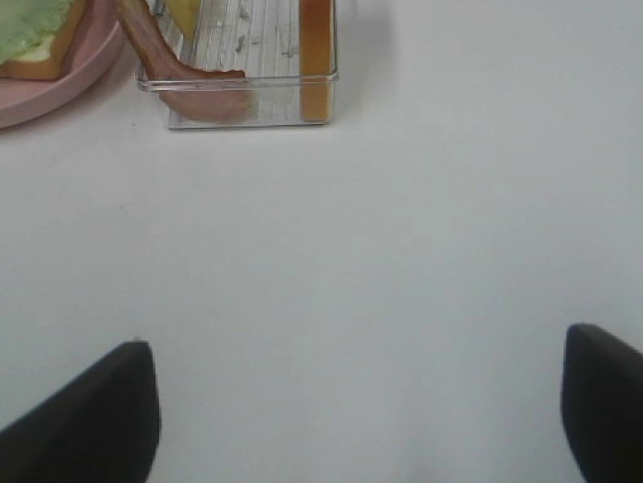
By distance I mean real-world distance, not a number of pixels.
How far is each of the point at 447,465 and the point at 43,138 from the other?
348mm

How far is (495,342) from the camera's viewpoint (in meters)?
0.358

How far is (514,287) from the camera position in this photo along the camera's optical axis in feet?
1.233

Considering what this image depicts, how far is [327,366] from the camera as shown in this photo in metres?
0.355

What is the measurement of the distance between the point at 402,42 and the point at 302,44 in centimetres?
13.6

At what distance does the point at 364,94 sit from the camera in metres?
0.471

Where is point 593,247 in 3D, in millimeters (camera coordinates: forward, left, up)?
(389, -169, -4)

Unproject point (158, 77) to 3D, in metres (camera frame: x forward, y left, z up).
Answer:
(0.425, 0.109, 0.110)

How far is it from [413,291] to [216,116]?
0.189m

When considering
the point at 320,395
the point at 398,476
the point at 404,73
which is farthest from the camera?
the point at 404,73

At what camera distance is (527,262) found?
1.263 feet

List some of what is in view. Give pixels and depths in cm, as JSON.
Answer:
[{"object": "plate", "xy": [23, 109], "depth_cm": 44.7}]

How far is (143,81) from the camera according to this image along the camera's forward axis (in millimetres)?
423

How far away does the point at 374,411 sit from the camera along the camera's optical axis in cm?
34.1

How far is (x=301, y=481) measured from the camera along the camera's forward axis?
1.064 ft

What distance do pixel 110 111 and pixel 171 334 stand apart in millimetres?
192

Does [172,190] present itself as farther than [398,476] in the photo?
Yes

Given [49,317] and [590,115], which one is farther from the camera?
[590,115]
